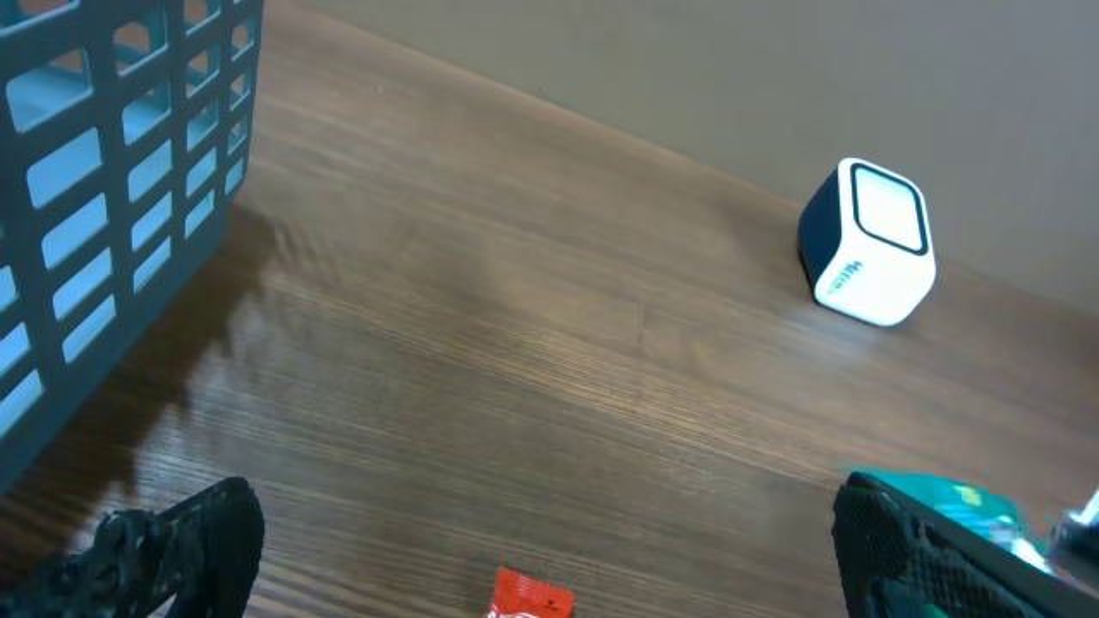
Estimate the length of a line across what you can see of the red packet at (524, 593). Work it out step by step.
Actual size ≈ 3.0 cm
Endpoints: (495, 593), (572, 593)
Size in the image = 572 - 495 = 77 px
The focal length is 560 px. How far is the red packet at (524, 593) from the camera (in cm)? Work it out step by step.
Distance from the camera = focal length * actual size / size in the image = 560 * 3.0 / 77 = 21.8 cm
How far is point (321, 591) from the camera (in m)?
0.203
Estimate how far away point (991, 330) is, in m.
0.543
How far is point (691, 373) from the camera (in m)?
0.355
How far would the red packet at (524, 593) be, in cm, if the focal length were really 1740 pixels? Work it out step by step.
Distance from the camera = focal length * actual size / size in the image = 1740 * 3.0 / 77 = 67.8 cm
